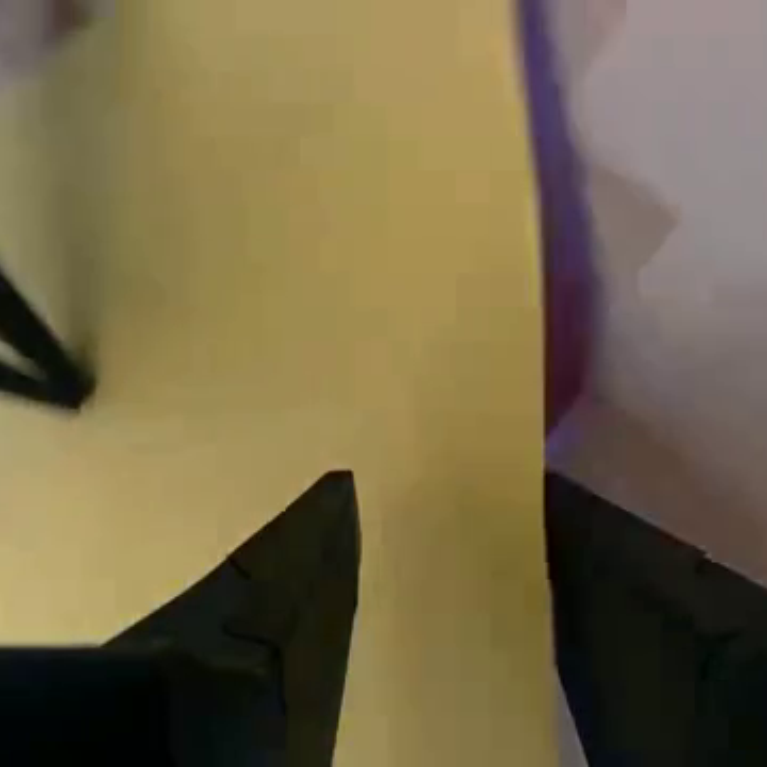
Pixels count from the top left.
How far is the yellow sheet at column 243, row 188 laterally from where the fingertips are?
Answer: Left by 4.5 centimetres.
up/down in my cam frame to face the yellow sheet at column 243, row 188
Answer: Up.
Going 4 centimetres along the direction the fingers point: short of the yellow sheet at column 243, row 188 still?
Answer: Yes.
